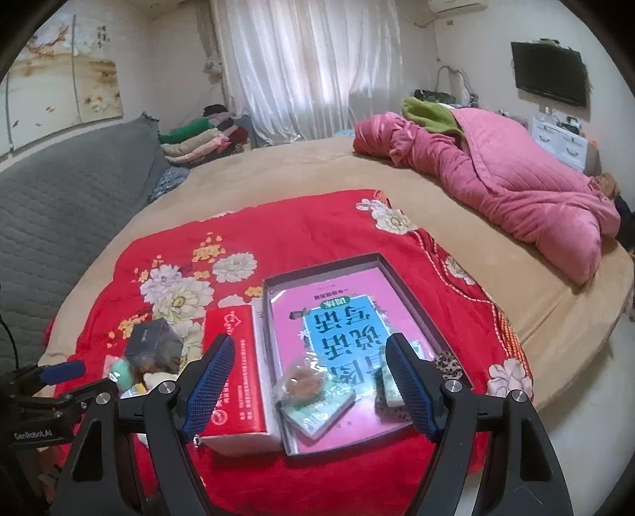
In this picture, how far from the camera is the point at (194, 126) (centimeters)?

approximately 155.9 cm

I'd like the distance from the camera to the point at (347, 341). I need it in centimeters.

approximately 34.5 cm

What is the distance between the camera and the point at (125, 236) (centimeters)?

approximately 84.2 cm

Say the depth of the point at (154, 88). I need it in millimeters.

approximately 1652 mm

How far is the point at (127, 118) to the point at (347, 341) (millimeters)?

approximately 2265 mm

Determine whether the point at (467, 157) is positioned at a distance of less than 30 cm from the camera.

no

